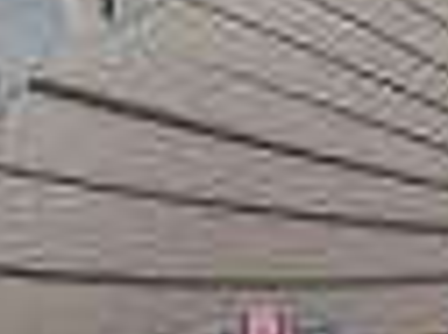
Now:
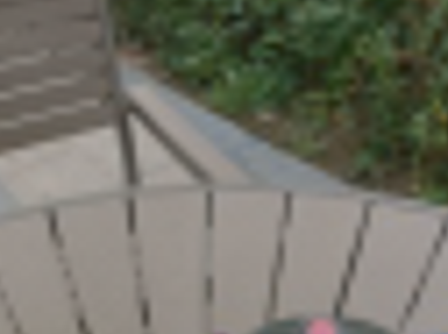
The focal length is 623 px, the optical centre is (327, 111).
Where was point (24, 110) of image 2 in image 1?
out of view
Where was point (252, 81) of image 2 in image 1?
out of view
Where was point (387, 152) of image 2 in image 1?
out of view
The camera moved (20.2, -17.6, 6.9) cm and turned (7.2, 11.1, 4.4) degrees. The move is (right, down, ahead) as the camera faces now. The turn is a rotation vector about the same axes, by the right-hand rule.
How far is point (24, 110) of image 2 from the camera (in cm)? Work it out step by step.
Match in image 1: out of view, so can't triangulate
Estimated depth ≈ 91.8 cm
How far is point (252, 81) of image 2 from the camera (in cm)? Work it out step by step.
Match in image 1: out of view, so can't triangulate
Estimated depth ≈ 235.6 cm
